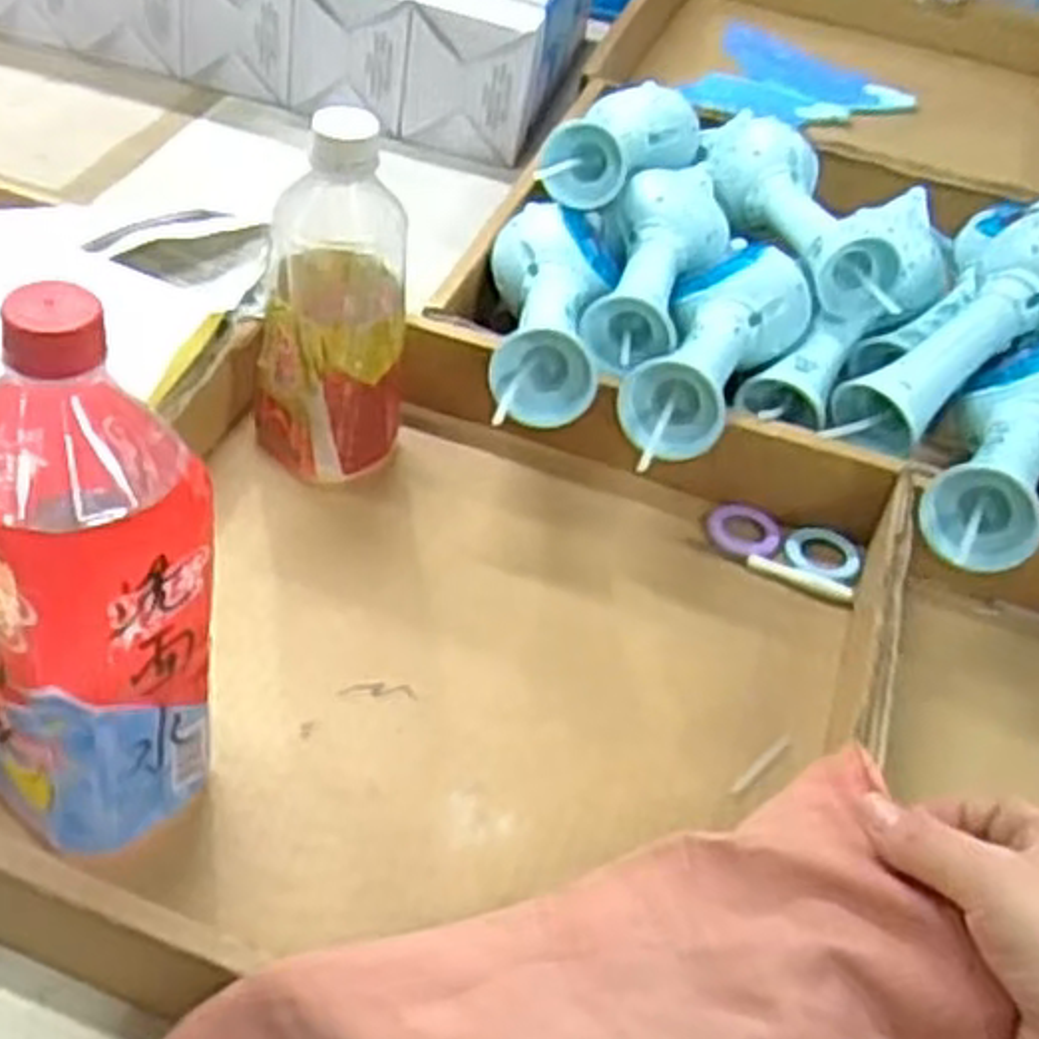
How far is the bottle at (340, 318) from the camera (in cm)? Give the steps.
Edges: (349, 107), (321, 482)
True size ~ 18.5 cm
Size in pixels = sqrt((349 - 321)**2 + (482 - 107)**2) = 376 px
Focal length ~ 1290 px
Depth = focal length * true size / size in pixels = 1290 * 18.5 / 376 = 63.5 cm
